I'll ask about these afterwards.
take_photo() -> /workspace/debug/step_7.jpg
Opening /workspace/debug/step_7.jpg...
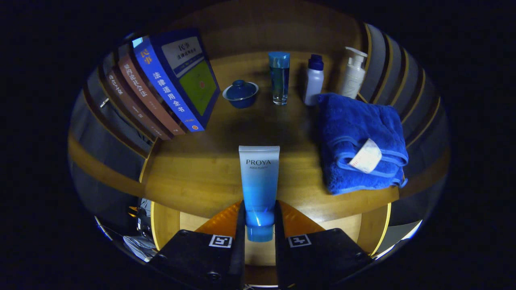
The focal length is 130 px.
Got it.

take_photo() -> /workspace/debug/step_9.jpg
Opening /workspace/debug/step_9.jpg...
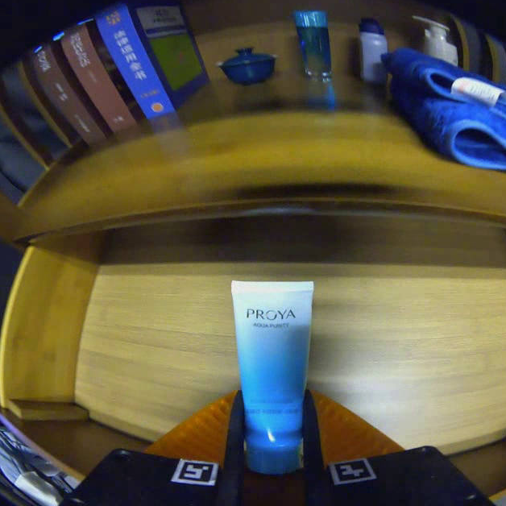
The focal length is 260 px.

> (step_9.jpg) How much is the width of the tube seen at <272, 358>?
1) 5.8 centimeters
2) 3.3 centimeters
2) 3.3 centimeters
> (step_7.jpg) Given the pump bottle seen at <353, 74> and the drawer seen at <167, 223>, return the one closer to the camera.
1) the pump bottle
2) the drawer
1) the pump bottle
